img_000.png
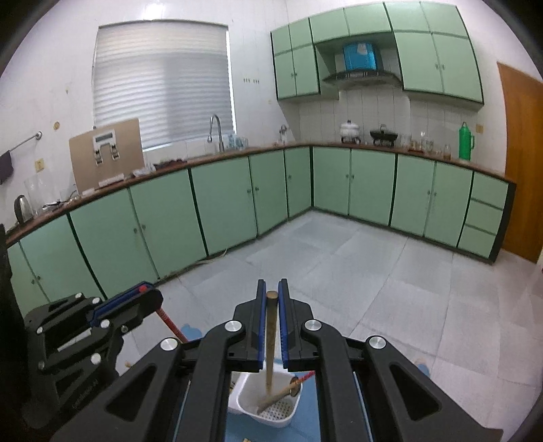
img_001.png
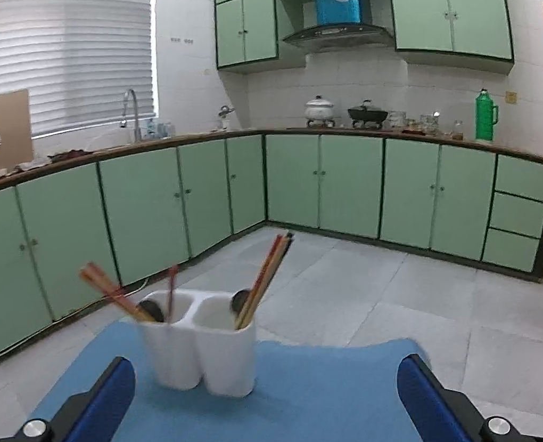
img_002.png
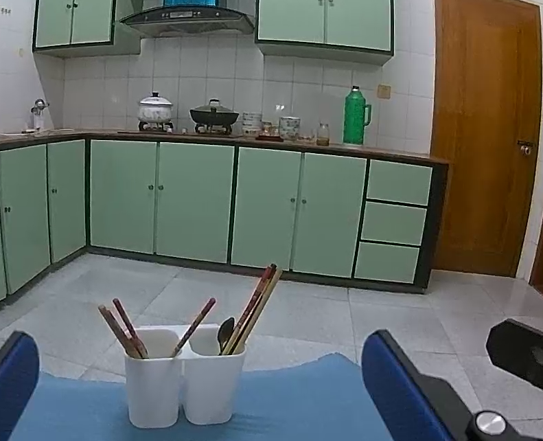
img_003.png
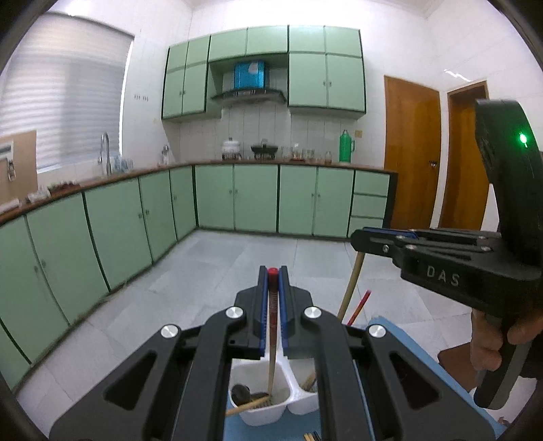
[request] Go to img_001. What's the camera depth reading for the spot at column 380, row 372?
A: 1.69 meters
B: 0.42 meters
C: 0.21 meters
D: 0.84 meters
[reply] B
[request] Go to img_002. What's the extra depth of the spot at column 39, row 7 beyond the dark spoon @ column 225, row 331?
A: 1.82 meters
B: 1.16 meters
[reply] A
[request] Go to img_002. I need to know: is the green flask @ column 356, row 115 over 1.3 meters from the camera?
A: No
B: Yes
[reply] B
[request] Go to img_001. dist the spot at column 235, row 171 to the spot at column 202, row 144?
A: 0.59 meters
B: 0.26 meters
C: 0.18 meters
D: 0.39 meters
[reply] D
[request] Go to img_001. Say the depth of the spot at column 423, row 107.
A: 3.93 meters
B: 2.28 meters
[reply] B
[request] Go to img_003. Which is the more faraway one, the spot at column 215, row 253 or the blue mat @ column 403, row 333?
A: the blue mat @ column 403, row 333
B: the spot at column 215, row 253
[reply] B
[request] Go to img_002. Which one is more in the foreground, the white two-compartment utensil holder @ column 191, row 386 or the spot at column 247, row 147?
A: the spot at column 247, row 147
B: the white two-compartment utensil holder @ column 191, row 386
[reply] B
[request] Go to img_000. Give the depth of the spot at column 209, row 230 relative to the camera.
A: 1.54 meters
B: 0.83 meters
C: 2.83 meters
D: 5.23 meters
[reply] A
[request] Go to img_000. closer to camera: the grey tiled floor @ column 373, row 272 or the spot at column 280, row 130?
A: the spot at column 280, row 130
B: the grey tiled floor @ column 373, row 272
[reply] B
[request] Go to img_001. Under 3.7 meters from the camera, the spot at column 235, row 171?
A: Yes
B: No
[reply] A
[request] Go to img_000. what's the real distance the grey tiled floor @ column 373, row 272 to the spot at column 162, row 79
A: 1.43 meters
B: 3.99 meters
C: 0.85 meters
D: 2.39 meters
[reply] D
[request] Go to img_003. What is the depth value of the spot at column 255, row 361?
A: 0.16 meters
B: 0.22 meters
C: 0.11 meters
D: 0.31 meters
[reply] B
